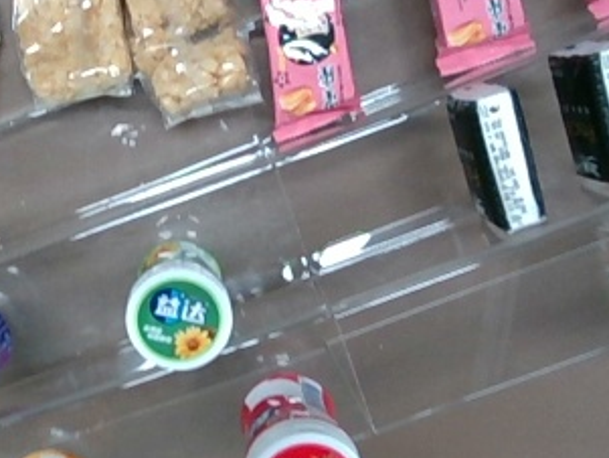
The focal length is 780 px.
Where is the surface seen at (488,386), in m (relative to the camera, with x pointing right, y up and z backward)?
(0.136, -0.119, -0.608)

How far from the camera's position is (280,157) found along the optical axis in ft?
1.79

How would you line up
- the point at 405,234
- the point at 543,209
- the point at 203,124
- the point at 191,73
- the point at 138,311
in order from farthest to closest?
1. the point at 405,234
2. the point at 203,124
3. the point at 191,73
4. the point at 543,209
5. the point at 138,311

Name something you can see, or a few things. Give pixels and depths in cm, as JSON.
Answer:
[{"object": "green lid", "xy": [179, 307], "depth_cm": 39.4}]

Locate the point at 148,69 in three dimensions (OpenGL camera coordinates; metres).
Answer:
(-0.100, 0.102, -0.496)

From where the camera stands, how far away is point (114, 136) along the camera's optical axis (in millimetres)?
537

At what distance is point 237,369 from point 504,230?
9.08 inches

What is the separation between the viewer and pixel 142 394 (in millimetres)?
571

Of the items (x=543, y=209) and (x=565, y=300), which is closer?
(x=543, y=209)

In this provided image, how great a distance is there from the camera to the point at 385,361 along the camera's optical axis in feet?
1.95

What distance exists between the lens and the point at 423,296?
1.935 ft

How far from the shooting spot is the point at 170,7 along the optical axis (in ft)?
1.64

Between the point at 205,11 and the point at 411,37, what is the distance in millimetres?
146

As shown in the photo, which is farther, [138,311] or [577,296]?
[577,296]

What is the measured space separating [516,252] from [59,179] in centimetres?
33.2

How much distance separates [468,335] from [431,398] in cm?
5.5

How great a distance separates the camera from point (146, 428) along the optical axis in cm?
57.5

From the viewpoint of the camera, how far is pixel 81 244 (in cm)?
54.6
